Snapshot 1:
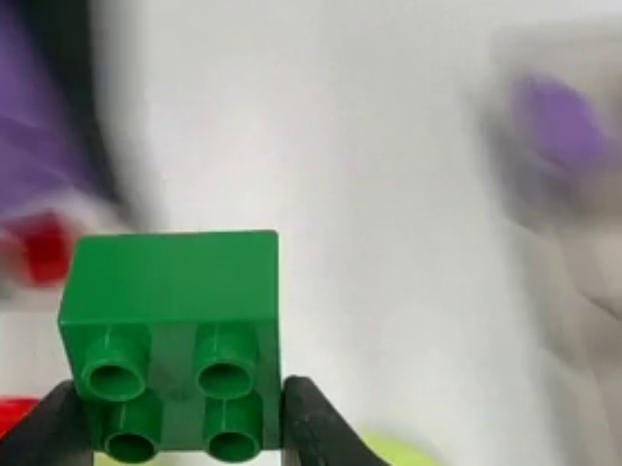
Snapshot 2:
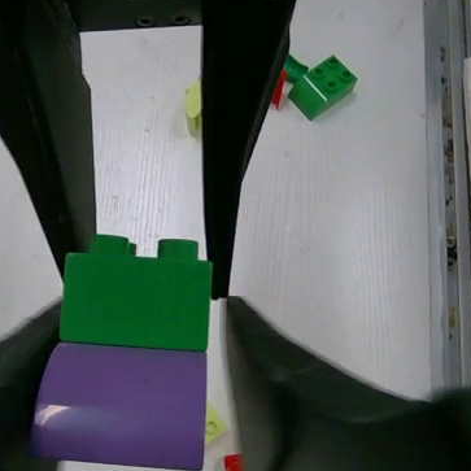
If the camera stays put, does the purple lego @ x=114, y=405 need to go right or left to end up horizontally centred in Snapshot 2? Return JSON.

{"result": "right"}

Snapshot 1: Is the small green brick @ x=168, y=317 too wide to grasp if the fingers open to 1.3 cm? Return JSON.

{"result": true}

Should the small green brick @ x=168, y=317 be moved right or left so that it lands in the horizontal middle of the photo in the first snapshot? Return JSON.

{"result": "right"}

